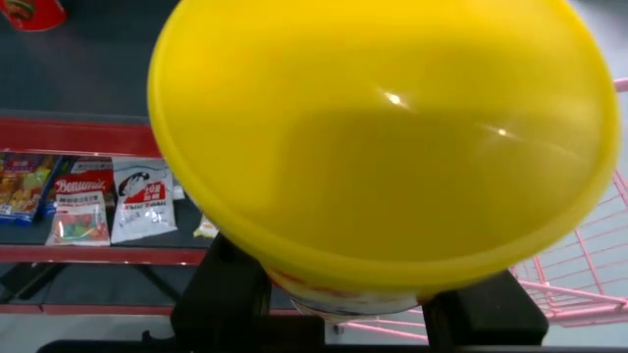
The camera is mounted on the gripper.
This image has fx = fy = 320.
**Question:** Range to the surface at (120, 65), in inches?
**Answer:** 15.9

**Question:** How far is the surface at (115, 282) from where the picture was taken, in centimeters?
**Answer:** 101.9

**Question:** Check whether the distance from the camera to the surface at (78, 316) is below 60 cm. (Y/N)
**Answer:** N.

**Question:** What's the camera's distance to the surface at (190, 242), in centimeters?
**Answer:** 70.9

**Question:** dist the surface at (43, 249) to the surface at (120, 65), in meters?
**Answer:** 0.522

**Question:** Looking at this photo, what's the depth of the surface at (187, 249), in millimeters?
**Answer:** 706

